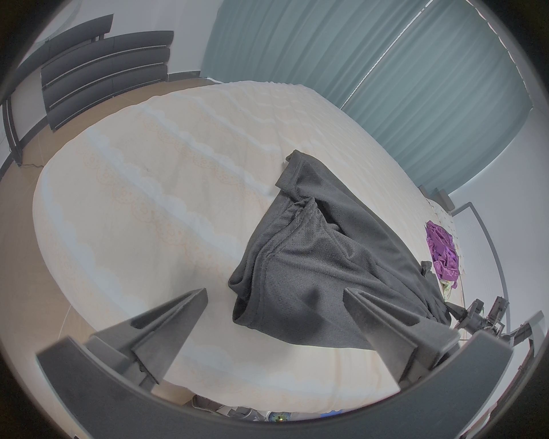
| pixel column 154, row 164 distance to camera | 11.2 centimetres. |
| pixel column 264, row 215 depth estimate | 14.5 centimetres. |
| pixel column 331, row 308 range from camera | 11.7 centimetres. |
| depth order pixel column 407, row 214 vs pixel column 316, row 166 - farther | Pixel column 407, row 214. |
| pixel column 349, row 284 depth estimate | 13.9 centimetres. |
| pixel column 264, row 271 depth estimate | 11.2 centimetres. |
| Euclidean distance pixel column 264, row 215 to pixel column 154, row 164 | 11.9 centimetres. |
